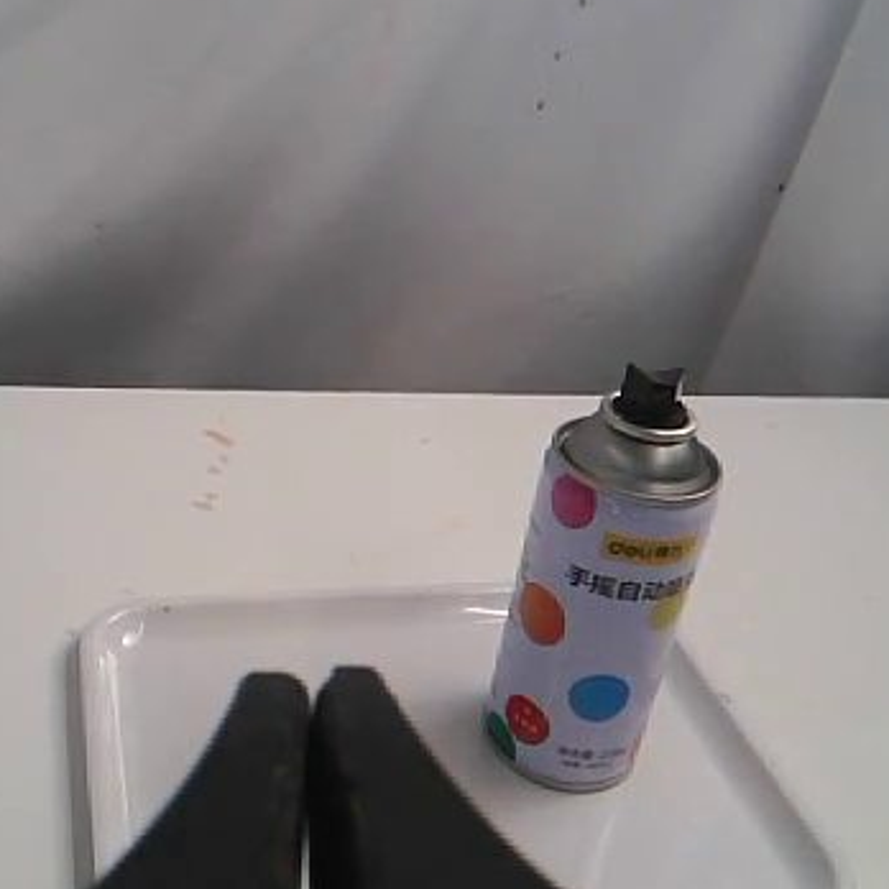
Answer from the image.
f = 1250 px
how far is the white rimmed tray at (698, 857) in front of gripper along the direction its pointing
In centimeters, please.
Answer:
28.5
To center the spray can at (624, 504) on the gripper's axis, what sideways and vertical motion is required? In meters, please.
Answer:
right: 0.106, down: 0.086
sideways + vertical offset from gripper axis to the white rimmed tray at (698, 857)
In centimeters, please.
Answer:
right: 14.3, down: 22.2
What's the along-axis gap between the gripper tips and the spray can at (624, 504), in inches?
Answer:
11.5
